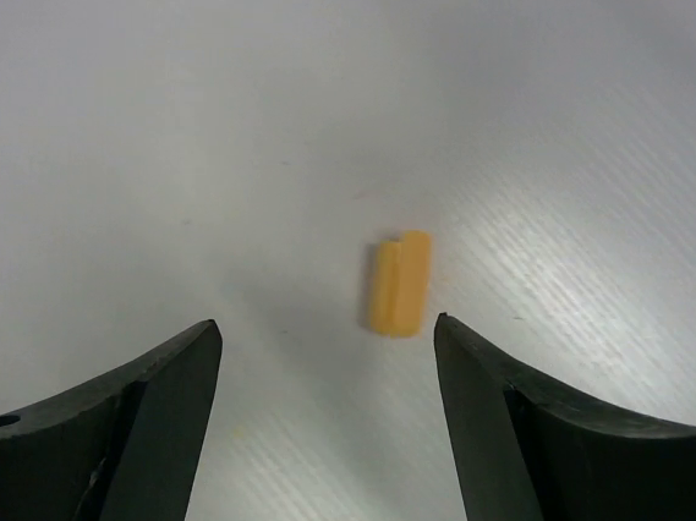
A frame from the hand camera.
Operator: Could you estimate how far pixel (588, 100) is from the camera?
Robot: The camera is 217 mm from pixel (588, 100).
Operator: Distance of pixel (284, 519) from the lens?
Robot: I'd say 213 mm.
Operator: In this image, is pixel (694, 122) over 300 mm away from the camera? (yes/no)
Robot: No
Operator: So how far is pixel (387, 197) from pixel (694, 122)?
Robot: Roughly 140 mm in a straight line.
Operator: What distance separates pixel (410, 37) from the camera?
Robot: Depth: 223 mm.
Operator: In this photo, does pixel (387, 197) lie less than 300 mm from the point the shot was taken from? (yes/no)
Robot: Yes
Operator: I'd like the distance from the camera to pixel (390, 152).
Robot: 220 mm from the camera.
